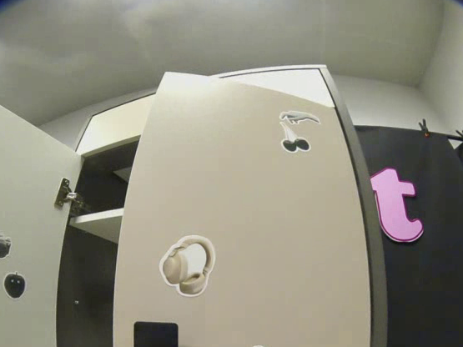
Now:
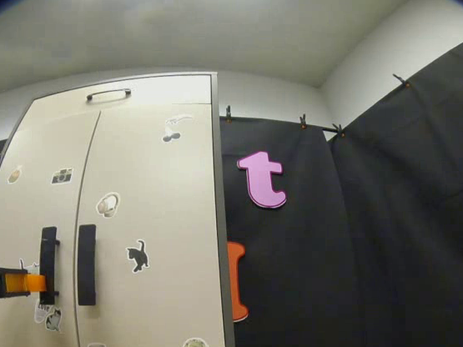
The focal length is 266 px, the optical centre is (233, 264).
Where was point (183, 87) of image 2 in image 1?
[294, 83]
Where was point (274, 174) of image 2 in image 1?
[406, 198]
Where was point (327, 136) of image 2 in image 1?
[453, 146]
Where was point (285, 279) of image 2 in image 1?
[423, 332]
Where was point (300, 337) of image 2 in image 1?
out of view
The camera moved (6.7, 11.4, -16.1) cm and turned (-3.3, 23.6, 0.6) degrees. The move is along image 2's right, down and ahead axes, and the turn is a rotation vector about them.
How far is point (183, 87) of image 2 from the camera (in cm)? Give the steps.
Same point in image 1: (294, 83)
Lens distortion: too large to triangulate
Depth ≈ 50.2 cm
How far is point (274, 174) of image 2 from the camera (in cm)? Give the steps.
Same point in image 1: (406, 198)
Lens distortion: too large to triangulate
Depth ≈ 100.2 cm
